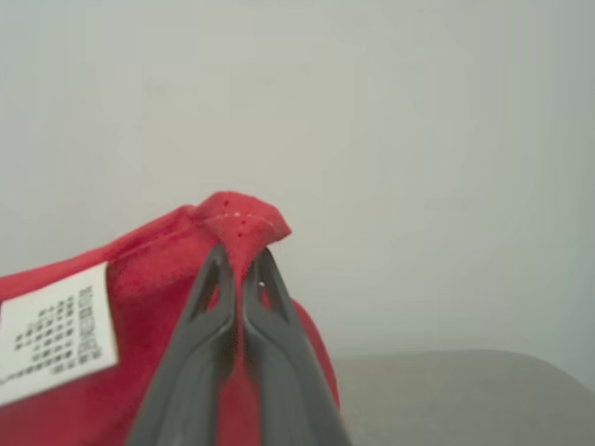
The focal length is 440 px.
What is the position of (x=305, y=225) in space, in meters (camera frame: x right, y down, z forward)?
(0.010, 0.003, 0.593)

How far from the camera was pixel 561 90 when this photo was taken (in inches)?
22.03

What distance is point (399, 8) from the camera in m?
0.517

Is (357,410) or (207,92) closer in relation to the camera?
(357,410)

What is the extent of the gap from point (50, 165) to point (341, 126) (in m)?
0.388

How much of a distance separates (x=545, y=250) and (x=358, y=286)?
25.9 cm

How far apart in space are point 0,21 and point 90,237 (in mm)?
296

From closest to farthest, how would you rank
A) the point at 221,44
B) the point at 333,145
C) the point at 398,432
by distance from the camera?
the point at 398,432
the point at 221,44
the point at 333,145

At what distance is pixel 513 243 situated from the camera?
0.620 meters

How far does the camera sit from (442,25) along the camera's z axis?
1.726 ft

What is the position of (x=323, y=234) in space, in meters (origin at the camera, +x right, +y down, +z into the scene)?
(0.033, 0.015, 0.599)

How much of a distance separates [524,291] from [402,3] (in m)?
0.425

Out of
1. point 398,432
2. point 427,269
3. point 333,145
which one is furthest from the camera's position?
point 427,269

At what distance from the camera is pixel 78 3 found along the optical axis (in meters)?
0.488

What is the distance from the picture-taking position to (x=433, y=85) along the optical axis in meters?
0.548

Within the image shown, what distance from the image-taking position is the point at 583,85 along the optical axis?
55.9 cm

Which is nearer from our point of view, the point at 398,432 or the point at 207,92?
the point at 398,432

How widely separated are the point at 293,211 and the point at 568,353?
46.9 centimetres

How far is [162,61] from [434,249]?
436 mm

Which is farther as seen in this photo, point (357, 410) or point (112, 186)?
point (112, 186)

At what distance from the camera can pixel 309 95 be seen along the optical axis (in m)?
0.541

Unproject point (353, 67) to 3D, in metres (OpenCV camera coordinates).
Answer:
(0.068, -0.191, 0.535)

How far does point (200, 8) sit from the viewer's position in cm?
50.0
